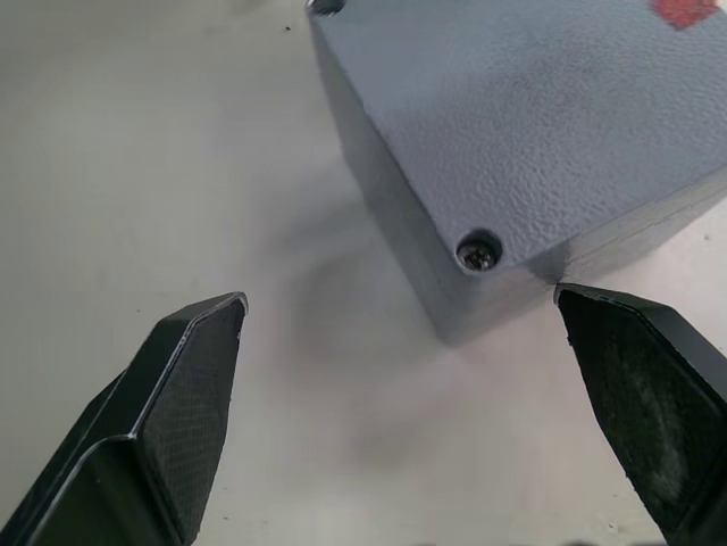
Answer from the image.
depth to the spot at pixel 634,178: 80 millimeters.
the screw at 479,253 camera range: 80 millimeters.
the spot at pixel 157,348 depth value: 68 millimeters.
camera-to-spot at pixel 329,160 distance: 165 millimeters.
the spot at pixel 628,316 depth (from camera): 75 millimeters.
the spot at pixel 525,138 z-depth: 86 millimeters.
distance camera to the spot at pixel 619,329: 77 millimeters.
